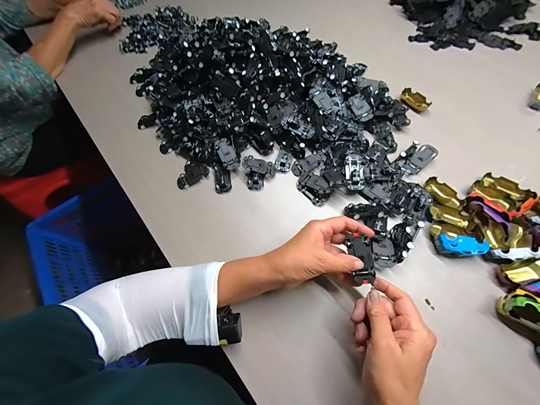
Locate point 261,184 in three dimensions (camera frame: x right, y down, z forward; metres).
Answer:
(-0.015, -0.034, 0.423)

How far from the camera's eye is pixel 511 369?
289 millimetres

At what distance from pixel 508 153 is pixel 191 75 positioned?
64.7 cm

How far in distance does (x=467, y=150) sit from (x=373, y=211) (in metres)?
0.25

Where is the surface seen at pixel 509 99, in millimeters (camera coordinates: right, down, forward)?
(506, -217, 478)

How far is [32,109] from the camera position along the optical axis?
756mm

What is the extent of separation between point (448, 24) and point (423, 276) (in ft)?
2.09

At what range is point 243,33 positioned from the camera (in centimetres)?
43.8

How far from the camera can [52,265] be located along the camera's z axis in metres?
1.07

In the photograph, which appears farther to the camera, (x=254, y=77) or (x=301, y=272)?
(x=254, y=77)

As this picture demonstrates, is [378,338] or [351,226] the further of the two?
[351,226]

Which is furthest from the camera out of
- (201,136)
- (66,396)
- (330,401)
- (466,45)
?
(466,45)

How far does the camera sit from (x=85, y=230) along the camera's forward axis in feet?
3.44

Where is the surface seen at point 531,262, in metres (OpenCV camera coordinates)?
(0.373, 0.086, 0.323)

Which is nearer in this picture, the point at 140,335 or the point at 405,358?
the point at 405,358

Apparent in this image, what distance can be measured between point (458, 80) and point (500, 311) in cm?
48.1

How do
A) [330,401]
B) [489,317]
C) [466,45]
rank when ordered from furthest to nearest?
[466,45] > [489,317] > [330,401]

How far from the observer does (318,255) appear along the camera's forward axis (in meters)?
0.27

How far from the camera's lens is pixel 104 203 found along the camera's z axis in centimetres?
98.8

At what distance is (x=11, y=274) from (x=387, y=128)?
5.945 feet

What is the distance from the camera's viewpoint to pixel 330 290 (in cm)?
33.9

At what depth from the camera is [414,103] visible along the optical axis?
477 mm

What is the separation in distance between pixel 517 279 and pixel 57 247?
1471mm
